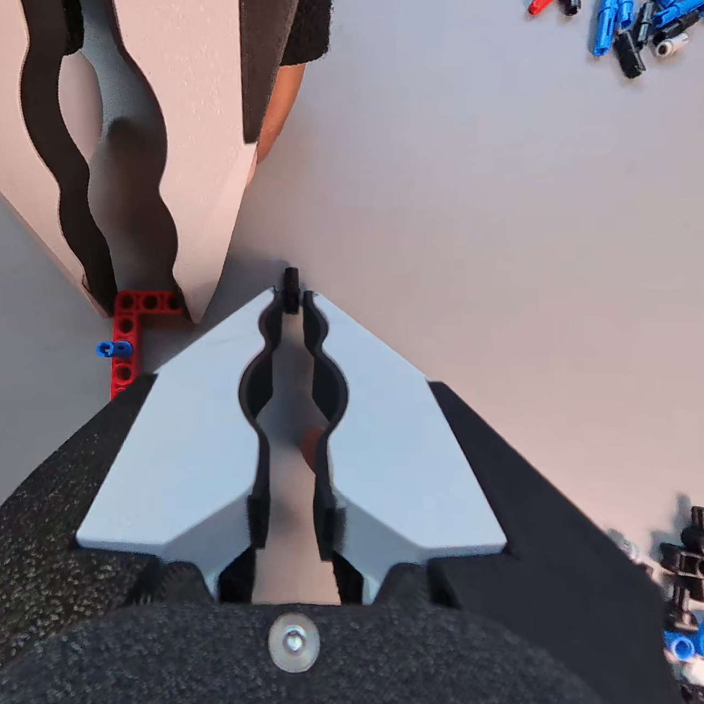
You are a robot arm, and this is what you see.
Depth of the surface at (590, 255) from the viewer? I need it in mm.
172 millimeters
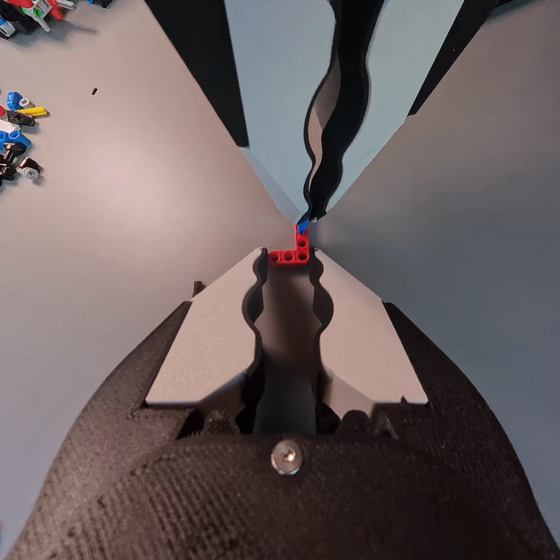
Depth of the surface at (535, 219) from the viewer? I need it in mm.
150 millimeters
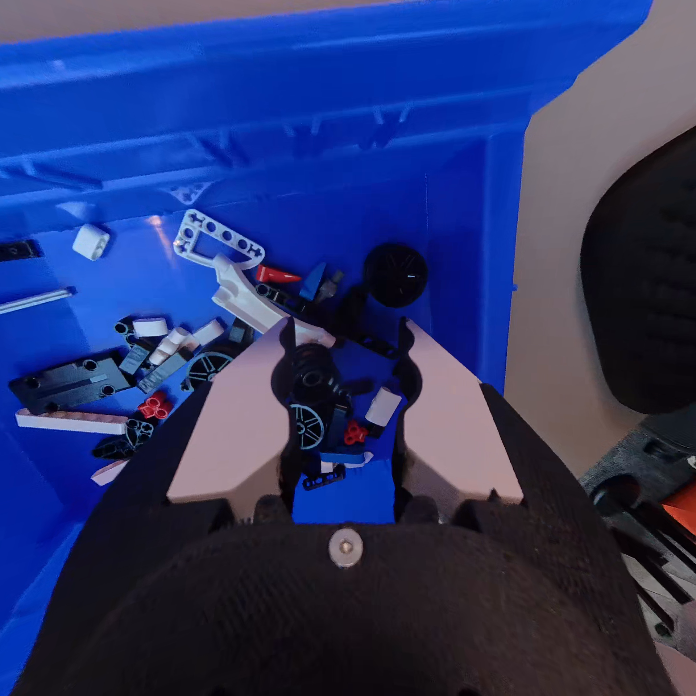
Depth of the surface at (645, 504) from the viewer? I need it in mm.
1449 millimeters
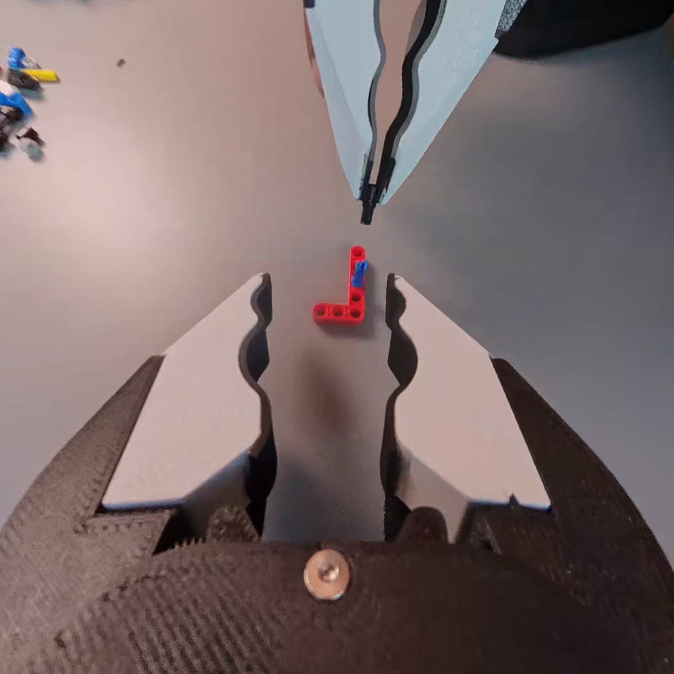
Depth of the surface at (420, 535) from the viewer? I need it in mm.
60 millimeters
